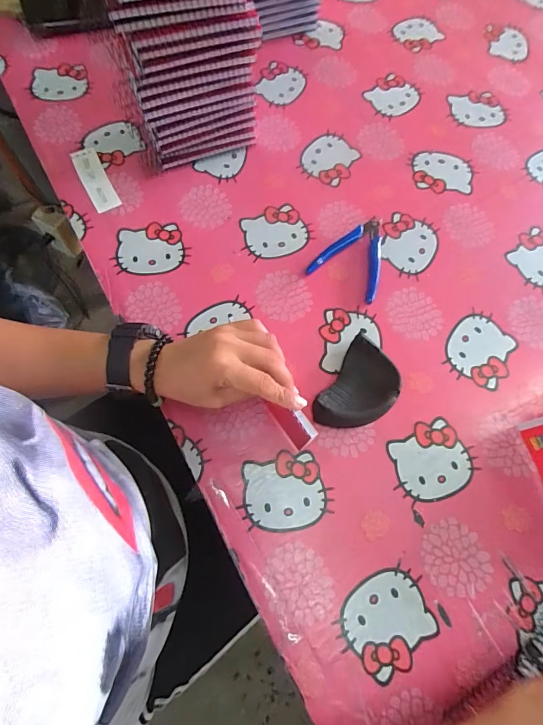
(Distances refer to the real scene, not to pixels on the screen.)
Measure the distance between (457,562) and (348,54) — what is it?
2.322 ft

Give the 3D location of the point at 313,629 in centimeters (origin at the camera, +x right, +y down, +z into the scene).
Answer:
(3.8, 23.8, 34.6)

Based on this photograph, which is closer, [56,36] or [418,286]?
[418,286]

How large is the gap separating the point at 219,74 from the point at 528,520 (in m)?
0.57

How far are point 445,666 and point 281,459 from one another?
0.739 ft

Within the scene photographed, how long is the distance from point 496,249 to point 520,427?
0.23 m

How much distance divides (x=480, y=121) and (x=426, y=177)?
146mm

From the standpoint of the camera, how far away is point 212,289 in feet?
1.50

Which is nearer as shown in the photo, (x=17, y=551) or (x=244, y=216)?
(x=17, y=551)

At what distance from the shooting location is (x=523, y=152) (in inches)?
21.47

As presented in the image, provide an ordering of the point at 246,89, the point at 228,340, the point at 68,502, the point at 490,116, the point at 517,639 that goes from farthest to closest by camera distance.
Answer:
the point at 490,116 > the point at 246,89 > the point at 517,639 > the point at 228,340 > the point at 68,502

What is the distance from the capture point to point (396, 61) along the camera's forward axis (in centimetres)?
60.0

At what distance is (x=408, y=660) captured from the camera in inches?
13.41

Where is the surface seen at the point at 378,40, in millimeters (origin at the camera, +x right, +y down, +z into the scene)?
(170, -511, 619)

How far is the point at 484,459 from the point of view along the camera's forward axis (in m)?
0.40

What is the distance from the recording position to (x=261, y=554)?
1.199ft

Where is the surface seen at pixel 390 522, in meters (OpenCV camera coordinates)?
(0.116, 0.155, 0.377)

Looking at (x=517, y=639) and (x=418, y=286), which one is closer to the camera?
(x=517, y=639)

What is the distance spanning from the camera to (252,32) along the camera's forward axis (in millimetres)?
411

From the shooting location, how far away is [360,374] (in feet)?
1.35

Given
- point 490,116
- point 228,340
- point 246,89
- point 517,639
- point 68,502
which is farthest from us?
point 490,116

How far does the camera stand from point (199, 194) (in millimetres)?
504

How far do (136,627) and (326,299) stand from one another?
1.177ft
